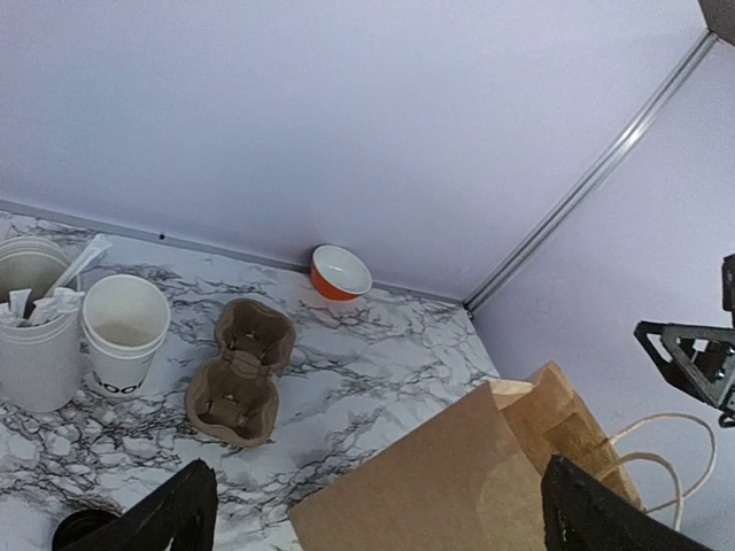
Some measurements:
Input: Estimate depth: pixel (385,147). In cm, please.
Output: From the lens, pixel (385,147) is about 60.4 cm away.
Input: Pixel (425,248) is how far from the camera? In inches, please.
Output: From where the picture was taken, pixel (425,248) is about 32.0 in away.
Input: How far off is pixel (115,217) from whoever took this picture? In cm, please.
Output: The camera is separated from pixel (115,217) by 52.6 cm.
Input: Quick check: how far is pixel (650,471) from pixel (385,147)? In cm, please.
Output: The distance of pixel (650,471) from pixel (385,147) is about 77.3 cm.
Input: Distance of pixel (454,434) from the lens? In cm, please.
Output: The camera is separated from pixel (454,434) by 23.3 cm.
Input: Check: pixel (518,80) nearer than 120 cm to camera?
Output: yes
